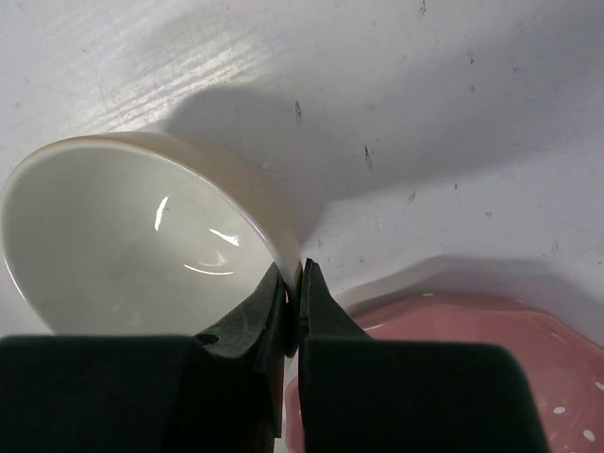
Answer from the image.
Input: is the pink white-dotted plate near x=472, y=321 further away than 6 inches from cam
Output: Yes
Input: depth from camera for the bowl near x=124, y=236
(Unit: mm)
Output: 179 millimetres
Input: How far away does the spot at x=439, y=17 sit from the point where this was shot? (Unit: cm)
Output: 14 centimetres
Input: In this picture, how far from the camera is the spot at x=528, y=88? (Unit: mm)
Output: 150 millimetres
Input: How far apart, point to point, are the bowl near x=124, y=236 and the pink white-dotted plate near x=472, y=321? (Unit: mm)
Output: 182 millimetres
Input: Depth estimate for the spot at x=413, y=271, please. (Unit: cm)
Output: 20 centimetres
